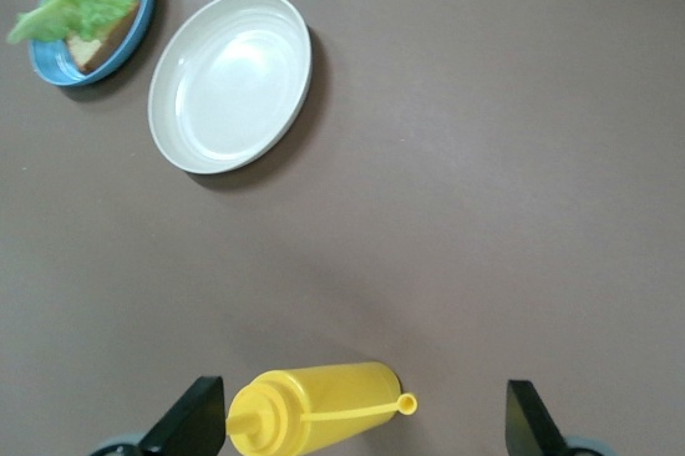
To come at the yellow squeeze bottle at pixel column 297, row 413 from its side facing away from the gripper, should you approach it from its left or right, in the camera's view?
Left
If the image were rotated a full 360 degrees, which side would the cream-white plate at pixel column 231, row 80 be on, left or right?
Left
